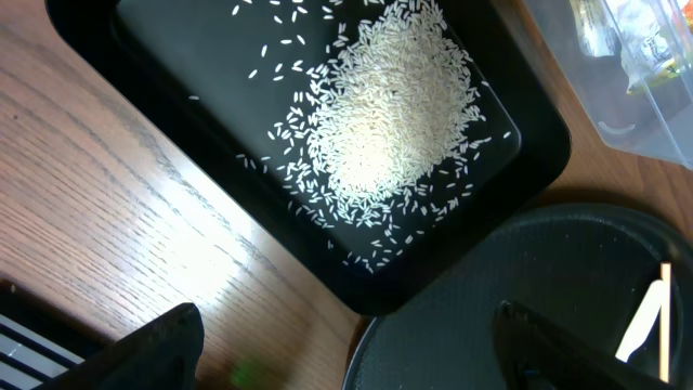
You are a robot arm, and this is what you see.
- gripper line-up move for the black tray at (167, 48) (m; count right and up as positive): -0.114, +0.059
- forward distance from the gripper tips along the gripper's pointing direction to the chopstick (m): 0.177
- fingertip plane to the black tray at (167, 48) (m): 0.164
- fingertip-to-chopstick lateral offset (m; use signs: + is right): +0.298
